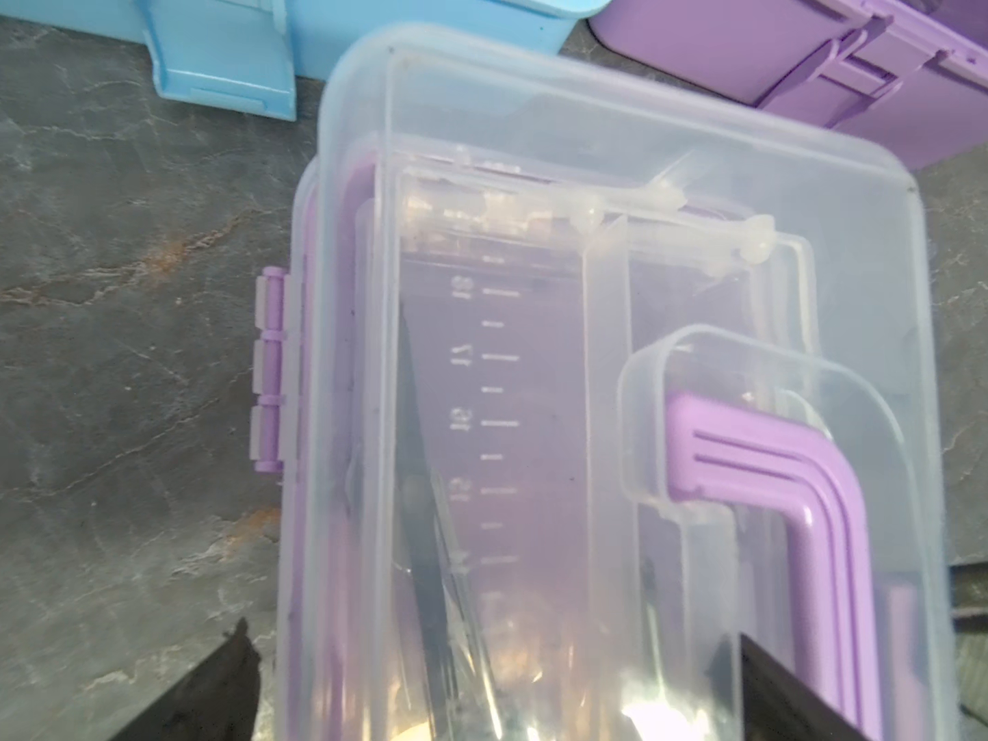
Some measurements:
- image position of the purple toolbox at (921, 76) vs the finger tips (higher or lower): Higher.
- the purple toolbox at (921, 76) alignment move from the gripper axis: Right by 8.8 in, then up by 4.8 in.
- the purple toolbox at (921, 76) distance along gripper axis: 8.2 in.
